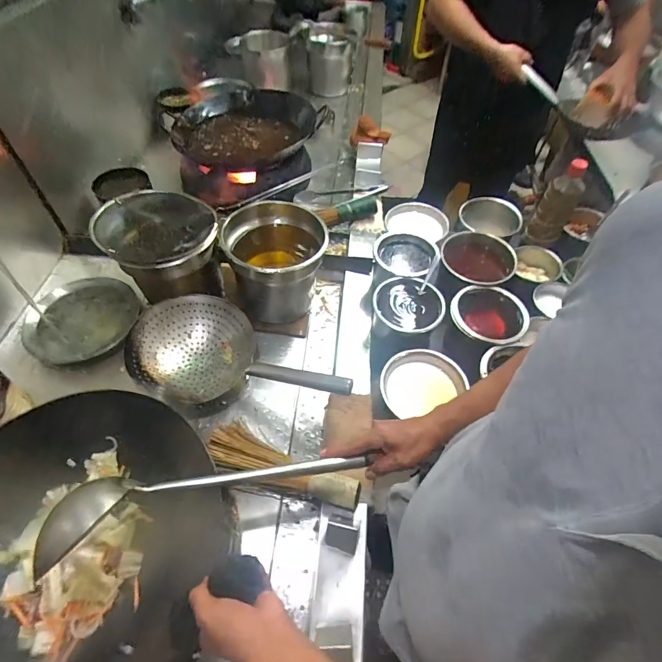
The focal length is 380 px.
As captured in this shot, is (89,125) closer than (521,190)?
Yes

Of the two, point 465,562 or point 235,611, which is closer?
point 465,562

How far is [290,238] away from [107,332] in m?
0.49

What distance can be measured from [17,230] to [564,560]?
1258 millimetres

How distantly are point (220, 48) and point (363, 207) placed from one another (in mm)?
1534

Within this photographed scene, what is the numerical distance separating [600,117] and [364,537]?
121.1 centimetres

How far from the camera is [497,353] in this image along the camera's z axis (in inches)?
30.62

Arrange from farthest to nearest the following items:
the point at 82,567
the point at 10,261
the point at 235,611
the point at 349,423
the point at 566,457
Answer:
1. the point at 10,261
2. the point at 349,423
3. the point at 82,567
4. the point at 235,611
5. the point at 566,457

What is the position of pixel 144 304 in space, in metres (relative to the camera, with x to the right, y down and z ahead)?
(-0.455, -0.065, 0.940)

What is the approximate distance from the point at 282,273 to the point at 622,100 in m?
1.03

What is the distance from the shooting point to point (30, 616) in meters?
0.53

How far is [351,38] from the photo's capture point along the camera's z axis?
67.76 inches

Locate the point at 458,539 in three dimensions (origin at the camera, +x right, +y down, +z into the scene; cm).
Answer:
(10.4, 16.9, 31.1)

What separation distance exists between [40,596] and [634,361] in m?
0.76

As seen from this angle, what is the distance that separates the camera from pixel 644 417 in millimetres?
196

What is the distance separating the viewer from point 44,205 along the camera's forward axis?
97.1 centimetres

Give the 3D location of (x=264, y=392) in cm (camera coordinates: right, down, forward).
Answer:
(-14.6, 13.4, 84.2)

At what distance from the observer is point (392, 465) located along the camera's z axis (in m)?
0.54

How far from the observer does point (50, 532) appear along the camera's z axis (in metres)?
0.45

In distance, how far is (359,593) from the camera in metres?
0.60

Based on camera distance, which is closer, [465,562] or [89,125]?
[465,562]

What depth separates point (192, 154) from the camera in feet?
3.82

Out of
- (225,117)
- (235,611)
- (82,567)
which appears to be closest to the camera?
(235,611)
